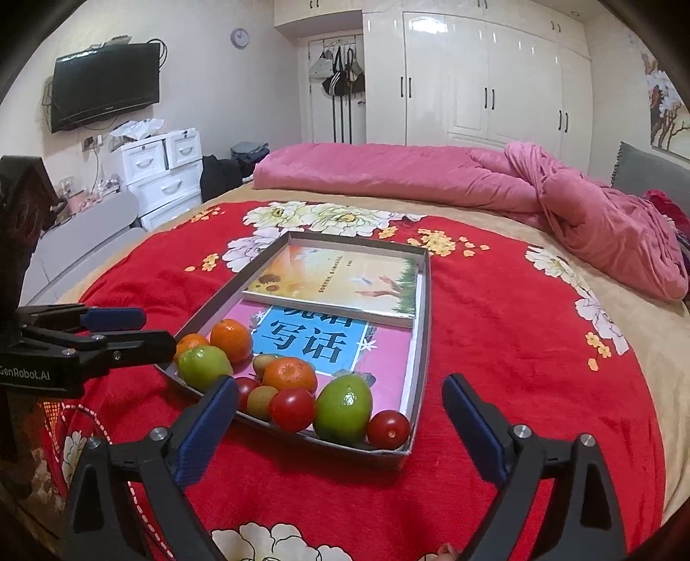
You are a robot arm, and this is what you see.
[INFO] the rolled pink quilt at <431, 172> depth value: 653 millimetres
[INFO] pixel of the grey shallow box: <424, 328>
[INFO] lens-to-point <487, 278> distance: 330 millimetres
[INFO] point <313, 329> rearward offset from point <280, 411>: 124 millimetres
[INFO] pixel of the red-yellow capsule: red-yellow capsule not found
